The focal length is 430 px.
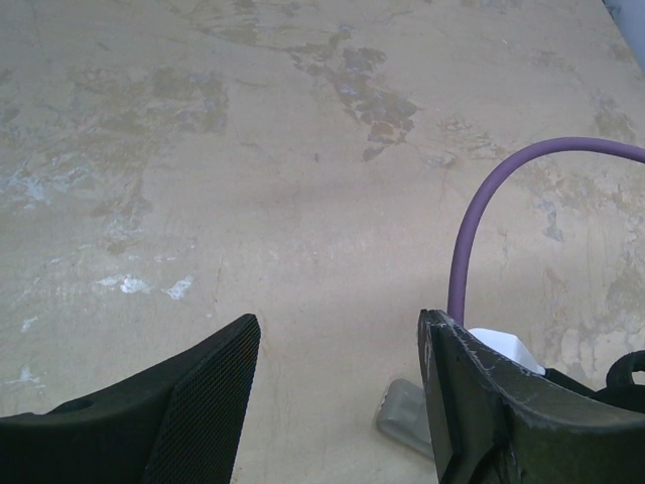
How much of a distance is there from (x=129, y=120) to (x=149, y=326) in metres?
0.202

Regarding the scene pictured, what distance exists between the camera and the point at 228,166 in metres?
0.437

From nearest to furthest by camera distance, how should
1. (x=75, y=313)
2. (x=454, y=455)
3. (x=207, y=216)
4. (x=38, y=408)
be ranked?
(x=454, y=455), (x=38, y=408), (x=75, y=313), (x=207, y=216)

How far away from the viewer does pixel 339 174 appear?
1.521 ft

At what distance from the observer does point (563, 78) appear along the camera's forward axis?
24.84 inches

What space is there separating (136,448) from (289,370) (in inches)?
12.54

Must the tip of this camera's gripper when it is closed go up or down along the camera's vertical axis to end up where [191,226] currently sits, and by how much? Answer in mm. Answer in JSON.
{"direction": "up", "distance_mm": 40}

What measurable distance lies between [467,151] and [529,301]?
0.196m

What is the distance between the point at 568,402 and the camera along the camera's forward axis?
0.226 ft

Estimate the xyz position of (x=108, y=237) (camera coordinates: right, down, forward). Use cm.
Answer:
(-18.0, -0.4, 38.5)

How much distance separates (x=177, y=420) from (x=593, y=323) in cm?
51.6

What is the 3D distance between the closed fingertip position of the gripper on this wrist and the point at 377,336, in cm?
26.5

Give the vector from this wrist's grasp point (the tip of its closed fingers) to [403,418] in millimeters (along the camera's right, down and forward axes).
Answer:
(60, 123, 207)

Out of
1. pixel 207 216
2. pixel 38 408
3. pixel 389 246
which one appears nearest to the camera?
pixel 38 408

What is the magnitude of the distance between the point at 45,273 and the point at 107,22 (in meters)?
0.275

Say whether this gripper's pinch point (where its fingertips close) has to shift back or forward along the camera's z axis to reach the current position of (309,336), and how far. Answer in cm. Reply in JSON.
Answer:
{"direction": "forward", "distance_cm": 24.0}

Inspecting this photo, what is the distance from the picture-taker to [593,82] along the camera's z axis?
64.7 cm

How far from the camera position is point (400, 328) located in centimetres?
41.0

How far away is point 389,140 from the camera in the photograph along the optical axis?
49.9 centimetres

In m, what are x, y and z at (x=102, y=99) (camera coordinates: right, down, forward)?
(-0.209, -0.136, 0.436)

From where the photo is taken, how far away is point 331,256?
424mm

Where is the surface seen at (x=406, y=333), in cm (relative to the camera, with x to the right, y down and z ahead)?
(8.1, 8.8, 40.9)

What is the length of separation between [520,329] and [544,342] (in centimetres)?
3.2

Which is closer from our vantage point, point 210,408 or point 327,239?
point 210,408

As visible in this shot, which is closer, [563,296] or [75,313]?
[75,313]

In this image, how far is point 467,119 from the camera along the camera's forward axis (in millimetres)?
543

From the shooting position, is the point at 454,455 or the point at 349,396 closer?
the point at 454,455
